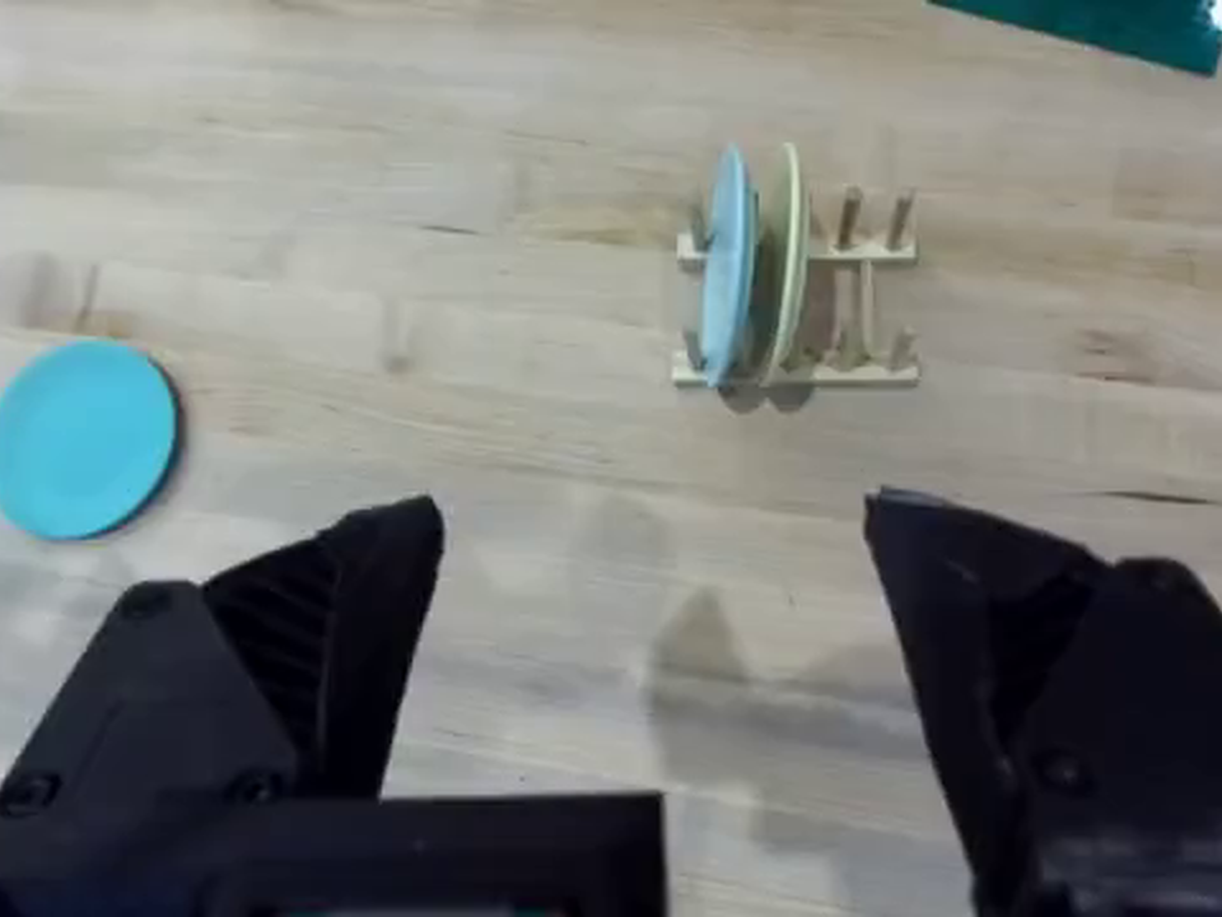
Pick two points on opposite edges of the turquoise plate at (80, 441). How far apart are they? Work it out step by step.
True size: about 11.7 cm
Opposite edges: (84, 340), (84, 538)
Size in the image = 538 - 340 = 198 px
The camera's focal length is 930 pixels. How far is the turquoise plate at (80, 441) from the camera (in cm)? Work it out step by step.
Distance = focal length * true size / size in the image = 930 * 11.7 / 198 = 55.0 cm
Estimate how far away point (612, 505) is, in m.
0.49
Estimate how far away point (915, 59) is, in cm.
53.0
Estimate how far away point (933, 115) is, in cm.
52.1
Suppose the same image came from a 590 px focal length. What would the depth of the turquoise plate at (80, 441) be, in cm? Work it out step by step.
Distance = focal length * true size / size in the image = 590 * 11.7 / 198 = 34.9 cm
